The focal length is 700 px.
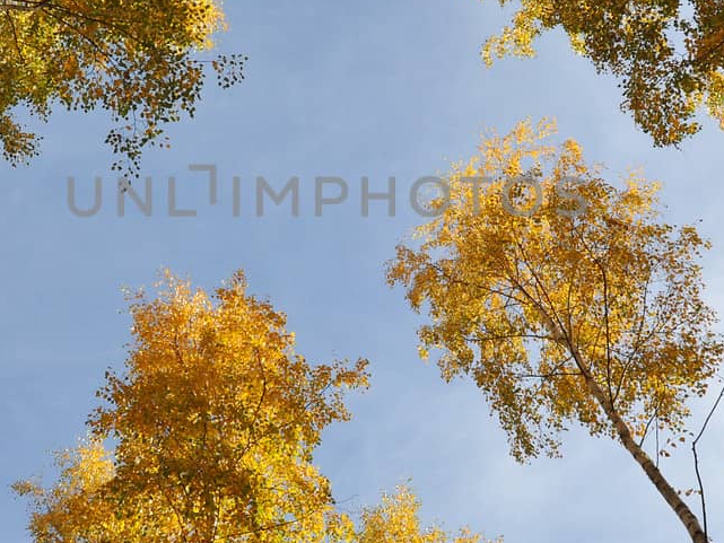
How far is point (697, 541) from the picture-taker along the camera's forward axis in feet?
25.6

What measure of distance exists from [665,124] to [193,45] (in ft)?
22.7

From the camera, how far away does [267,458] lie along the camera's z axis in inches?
367

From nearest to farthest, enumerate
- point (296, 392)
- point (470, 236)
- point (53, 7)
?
point (53, 7), point (296, 392), point (470, 236)

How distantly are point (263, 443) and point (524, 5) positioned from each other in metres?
9.16

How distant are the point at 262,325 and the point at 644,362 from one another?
5.38 m

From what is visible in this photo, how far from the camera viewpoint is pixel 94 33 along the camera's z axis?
8371 mm

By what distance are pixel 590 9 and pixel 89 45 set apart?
278 inches

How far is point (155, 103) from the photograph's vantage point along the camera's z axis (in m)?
8.58

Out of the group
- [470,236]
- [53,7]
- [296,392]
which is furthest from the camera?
[470,236]

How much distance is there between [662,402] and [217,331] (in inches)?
243

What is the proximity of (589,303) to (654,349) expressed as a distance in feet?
3.72

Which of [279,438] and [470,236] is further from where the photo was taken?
[470,236]

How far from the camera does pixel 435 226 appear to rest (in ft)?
43.9

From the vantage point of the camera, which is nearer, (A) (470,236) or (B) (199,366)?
(B) (199,366)

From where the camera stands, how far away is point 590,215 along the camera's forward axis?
36.8 feet

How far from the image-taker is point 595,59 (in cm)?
1015

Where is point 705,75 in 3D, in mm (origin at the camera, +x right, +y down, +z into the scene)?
(4748, -2818, 9779)

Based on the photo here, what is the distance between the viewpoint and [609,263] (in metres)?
10.8

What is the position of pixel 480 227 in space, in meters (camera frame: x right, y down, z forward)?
(2.03, -0.87, 12.45)

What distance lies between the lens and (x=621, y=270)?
1076 cm

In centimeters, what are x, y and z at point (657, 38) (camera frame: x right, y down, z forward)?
(412, -334, 975)

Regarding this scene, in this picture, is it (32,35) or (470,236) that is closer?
(32,35)
